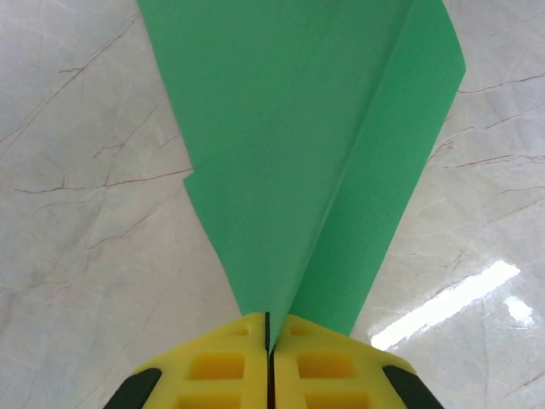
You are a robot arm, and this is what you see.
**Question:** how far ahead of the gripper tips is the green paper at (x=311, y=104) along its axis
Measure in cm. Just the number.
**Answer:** 4.3

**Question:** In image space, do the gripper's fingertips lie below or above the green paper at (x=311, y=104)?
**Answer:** below

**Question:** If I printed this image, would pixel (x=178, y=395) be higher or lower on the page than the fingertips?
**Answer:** lower

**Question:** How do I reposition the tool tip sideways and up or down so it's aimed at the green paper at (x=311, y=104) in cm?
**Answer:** right 1.3 / up 5.4

